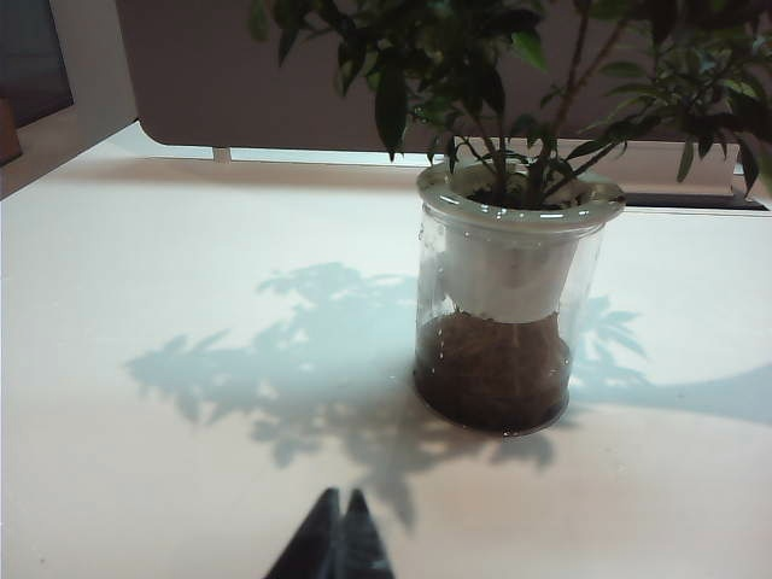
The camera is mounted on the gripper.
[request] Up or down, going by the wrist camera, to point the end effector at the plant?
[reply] Up
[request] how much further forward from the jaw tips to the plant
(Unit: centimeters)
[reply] 15 cm
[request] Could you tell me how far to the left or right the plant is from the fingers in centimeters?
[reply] 2 cm to the right
